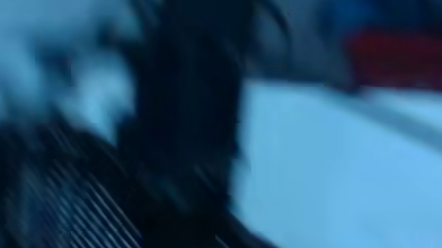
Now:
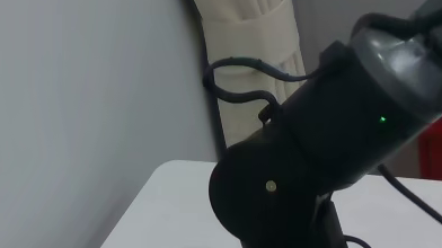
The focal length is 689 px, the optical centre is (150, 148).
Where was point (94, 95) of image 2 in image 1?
[12, 5]
